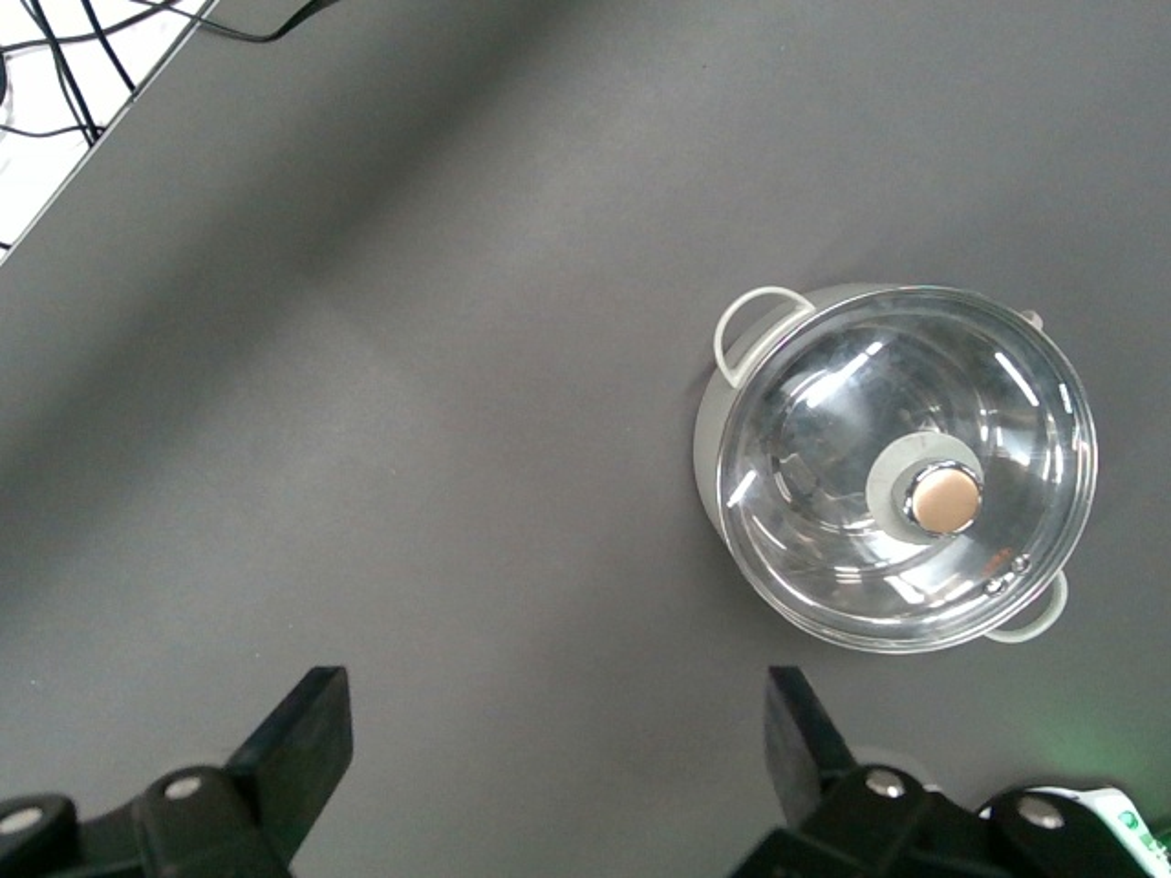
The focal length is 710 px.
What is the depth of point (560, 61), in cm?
53.7
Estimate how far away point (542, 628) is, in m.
0.619
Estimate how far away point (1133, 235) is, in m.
0.547
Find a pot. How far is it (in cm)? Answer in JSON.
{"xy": [897, 449], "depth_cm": 41.1}
